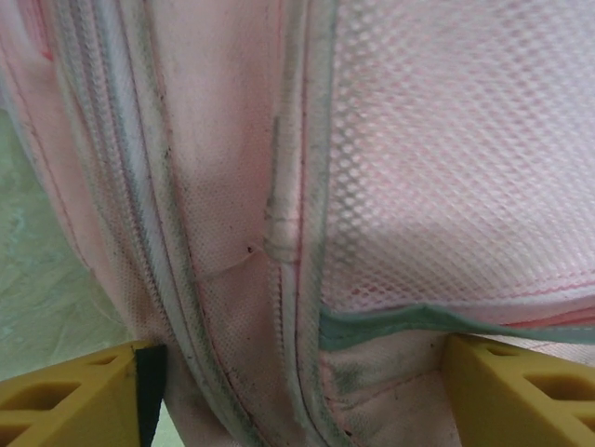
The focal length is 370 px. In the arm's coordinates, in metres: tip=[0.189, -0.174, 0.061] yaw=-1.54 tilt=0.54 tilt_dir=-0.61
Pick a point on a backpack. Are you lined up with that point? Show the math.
Backpack: at (304, 190)
Spot straight below the gripper: (301, 358)
Gap right in the image: about -0.007 m
Gap up in the image: about 0.041 m
Image right, in the arm's axes = (cos(yaw), sin(yaw)) = (cos(-1.54), sin(-1.54)) = (0.031, -1.000)
Image up, in the arm's axes = (-sin(yaw), cos(yaw)) = (1.000, 0.031)
Move = gap right * image right + gap up * image up = -0.007 * (0.031, -1.000) + 0.041 * (1.000, 0.031) = (0.041, 0.008) m
New position = tip + move = (0.189, -0.174) + (0.041, 0.008) = (0.230, -0.166) m
Distance to move = sqrt(0.041^2 + 0.008^2) = 0.042 m
Lined up (within 0.02 m)? 0.042 >= 0.02, so no
